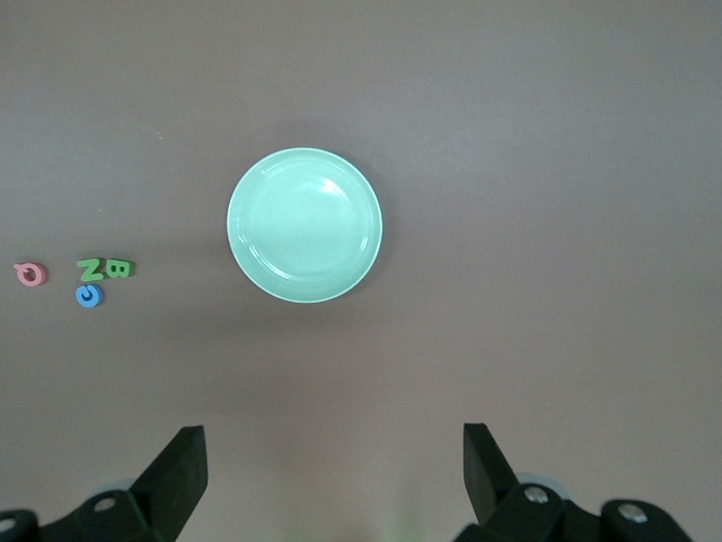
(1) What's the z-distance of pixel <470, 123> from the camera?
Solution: about 55.2 cm
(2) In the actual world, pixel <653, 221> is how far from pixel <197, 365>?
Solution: about 65.4 cm
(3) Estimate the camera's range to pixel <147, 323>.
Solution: about 60.9 cm
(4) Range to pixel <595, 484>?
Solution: about 65.2 cm
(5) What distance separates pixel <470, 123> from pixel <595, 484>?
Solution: about 56.1 cm
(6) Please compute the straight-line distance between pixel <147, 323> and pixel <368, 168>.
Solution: about 37.4 cm
